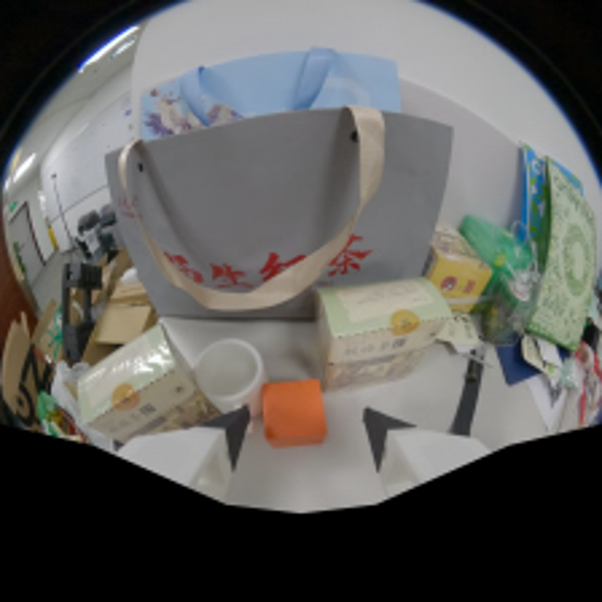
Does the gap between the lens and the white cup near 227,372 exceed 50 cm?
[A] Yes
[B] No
[B]
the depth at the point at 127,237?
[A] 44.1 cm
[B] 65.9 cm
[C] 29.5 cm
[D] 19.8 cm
[D]
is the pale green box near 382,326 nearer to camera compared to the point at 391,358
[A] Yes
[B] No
[A]
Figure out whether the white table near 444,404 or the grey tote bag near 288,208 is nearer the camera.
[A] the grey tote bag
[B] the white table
[A]
